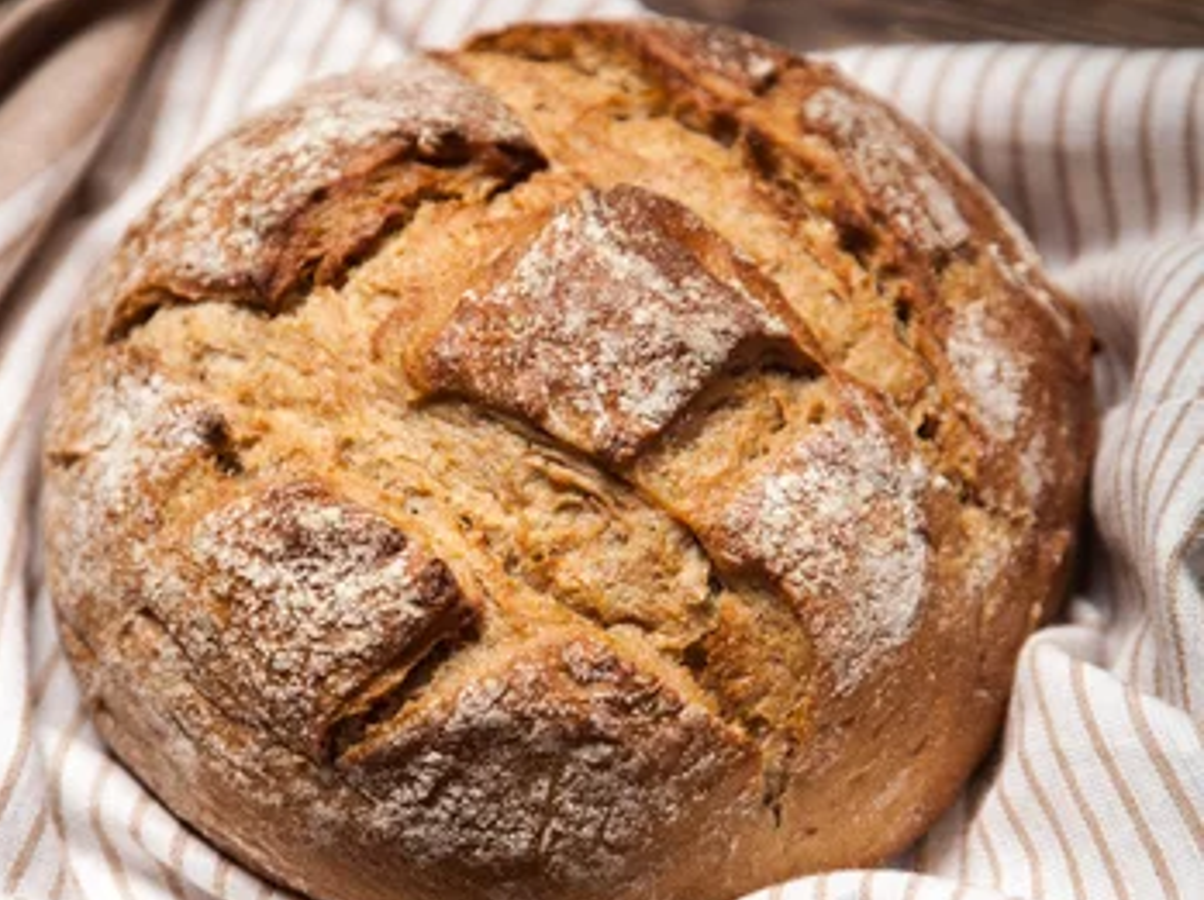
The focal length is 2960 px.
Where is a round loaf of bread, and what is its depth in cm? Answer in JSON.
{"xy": [564, 477], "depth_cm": 60.0}
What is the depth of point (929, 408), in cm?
62.2
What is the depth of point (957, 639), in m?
0.619
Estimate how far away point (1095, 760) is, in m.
0.607
